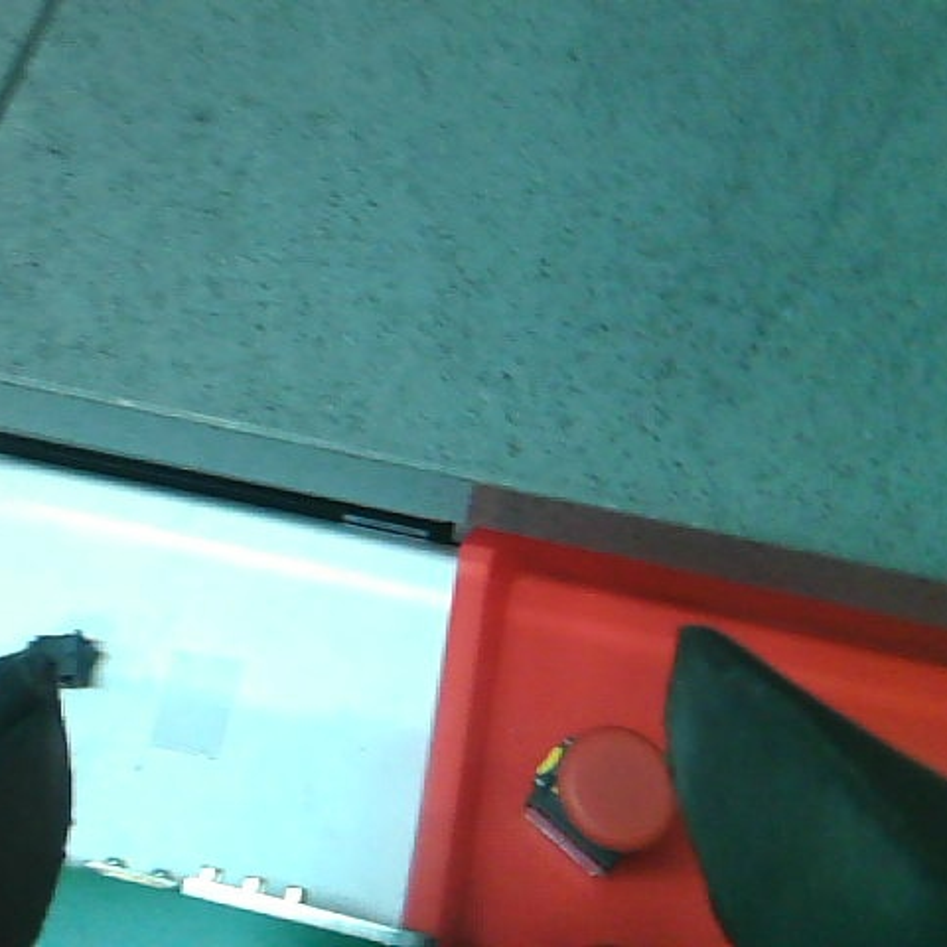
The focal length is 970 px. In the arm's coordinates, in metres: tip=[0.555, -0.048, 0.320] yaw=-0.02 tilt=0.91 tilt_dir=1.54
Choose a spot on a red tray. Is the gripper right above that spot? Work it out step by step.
Red tray: at (565, 632)
Going straight down, the gripper lands at: (372, 912)
Error right in the picture ≈ 0.085 m
Error up in the picture ≈ 0.116 m
Picture right, in the arm's axes = (cos(yaw), sin(yaw)) = (cos(-0.02), sin(-0.02)) = (1.000, -0.020)
Picture up, in the arm's axes = (-sin(yaw), cos(yaw)) = (0.020, 1.000)
Move = error right × picture right + error up × picture up = 0.085 × (1.000, -0.020) + 0.116 × (0.020, 1.000) = (0.087, 0.114) m
New position = tip + move = (0.555, -0.048) + (0.087, 0.114) = (0.642, 0.066) m
Distance to move = √(0.087² + 0.114²) = 0.143 m
Lined up (within 0.02 m)? 0.143 ≥ 0.02, so no
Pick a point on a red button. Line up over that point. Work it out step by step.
Red button: at (618, 794)
Going straight down, the gripper lands at: (372, 912)
Error right in the picture ≈ 0.079 m
Error up in the picture ≈ 0.035 m
Picture right, in the arm's axes = (cos(yaw), sin(yaw)) = (cos(-0.02), sin(-0.02)) = (1.000, -0.020)
Picture up, in the arm's axes = (-sin(yaw), cos(yaw)) = (0.020, 1.000)
Move = error right × picture right + error up × picture up = 0.079 × (1.000, -0.020) + 0.035 × (0.020, 1.000) = (0.080, 0.033) m
New position = tip + move = (0.555, -0.048) + (0.080, 0.033) = (0.635, -0.015) m
Distance to move = √(0.080² + 0.033²) = 0.087 m
Lined up before the move (within 0.02 m)? 0.087 ≥ 0.02, so no
